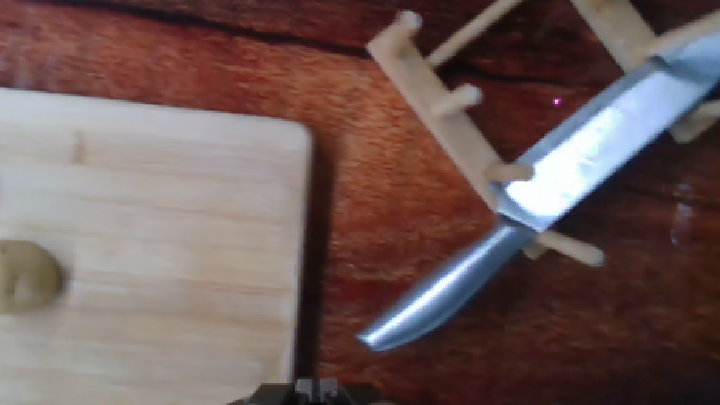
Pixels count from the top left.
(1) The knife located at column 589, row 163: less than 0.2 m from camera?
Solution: no
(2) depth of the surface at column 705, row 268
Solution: 0.429 m
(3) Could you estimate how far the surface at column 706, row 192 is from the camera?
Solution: 0.427 m
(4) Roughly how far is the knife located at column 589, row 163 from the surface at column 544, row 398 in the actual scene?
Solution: 0.146 m
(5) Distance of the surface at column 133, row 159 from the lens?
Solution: 0.395 m
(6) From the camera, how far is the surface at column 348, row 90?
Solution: 0.417 m
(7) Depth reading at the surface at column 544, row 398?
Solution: 0.430 m
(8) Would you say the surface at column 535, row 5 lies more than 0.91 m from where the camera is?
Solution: no
